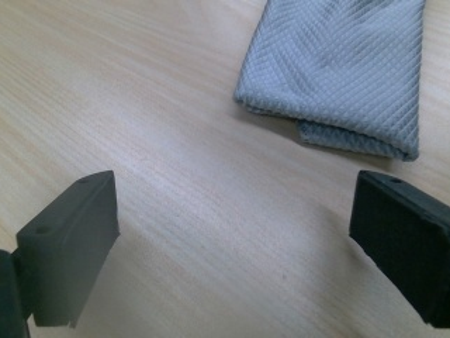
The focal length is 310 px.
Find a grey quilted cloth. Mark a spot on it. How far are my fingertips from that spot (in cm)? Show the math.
Where the fingertips would meet: pixel (230, 186), depth ~ 11.2 cm
Grey quilted cloth: pixel (329, 75), depth ~ 13.0 cm
Ahead = object depth - fingertip depth = 13.0 - 11.2 = 1.8 cm
Right of the fingertips ~ 4.4 cm
Down from the fingertips ~ -4.6 cm
Straight-line distance = sqrt(ahead**2 + right**2 + down**2) = sqrt(1.8**2 + 4.4**2 + (-4.6)**2) = 6.6 cm
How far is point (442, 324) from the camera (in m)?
0.063
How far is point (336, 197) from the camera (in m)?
0.114
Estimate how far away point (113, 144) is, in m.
0.127
